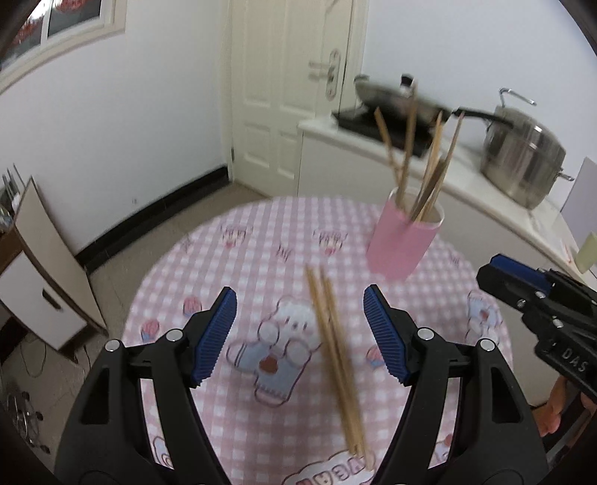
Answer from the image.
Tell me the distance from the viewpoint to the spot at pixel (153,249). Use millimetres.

I'd estimate 1214 mm.

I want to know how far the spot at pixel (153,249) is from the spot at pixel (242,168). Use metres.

Best guess: 0.878 m.

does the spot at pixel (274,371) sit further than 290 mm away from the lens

No

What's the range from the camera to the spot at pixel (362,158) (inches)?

I'd say 21.2 in.

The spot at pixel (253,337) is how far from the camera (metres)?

0.242 m or so.

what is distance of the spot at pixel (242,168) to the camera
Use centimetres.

Estimated at 167.3 cm.

